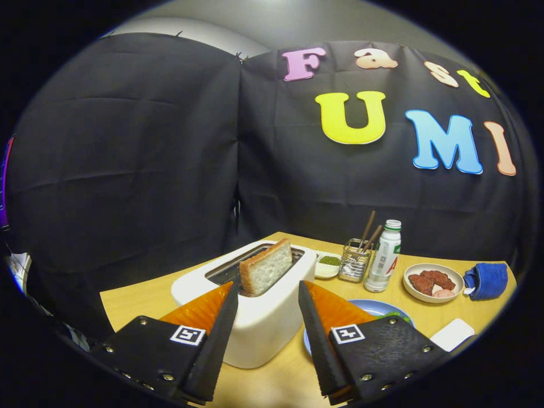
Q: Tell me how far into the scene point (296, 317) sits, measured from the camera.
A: 21.3 cm.
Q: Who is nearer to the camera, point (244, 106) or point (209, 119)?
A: Point (209, 119).
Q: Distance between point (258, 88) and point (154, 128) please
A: 68.4 cm.
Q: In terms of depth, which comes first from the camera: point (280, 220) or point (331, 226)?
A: Point (331, 226).
